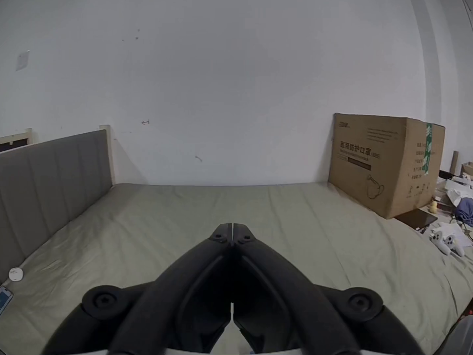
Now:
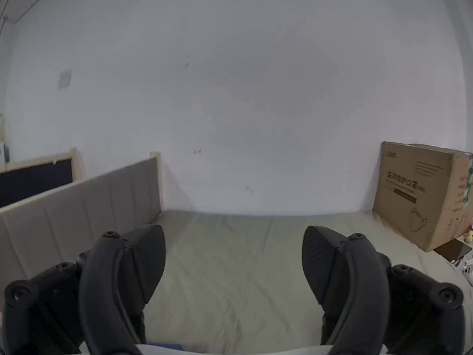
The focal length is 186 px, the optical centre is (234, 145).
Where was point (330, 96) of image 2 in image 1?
[279, 66]
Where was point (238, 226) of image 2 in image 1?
[187, 195]
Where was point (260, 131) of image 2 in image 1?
[208, 99]
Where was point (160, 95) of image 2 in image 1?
[111, 67]
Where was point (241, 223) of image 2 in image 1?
[190, 192]
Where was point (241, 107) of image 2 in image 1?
[188, 76]
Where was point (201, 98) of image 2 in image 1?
[150, 68]
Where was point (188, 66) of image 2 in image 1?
[140, 38]
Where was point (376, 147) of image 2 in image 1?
[327, 119]
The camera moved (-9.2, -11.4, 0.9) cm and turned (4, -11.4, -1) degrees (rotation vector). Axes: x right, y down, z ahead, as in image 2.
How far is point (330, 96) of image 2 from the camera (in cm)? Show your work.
Same point in image 1: (279, 66)
Lens distortion: too large to triangulate
Depth by eye ≈ 104.3 cm
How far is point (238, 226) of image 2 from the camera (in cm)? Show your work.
Same point in image 1: (187, 195)
Lens distortion: too large to triangulate
Depth by eye ≈ 100.5 cm
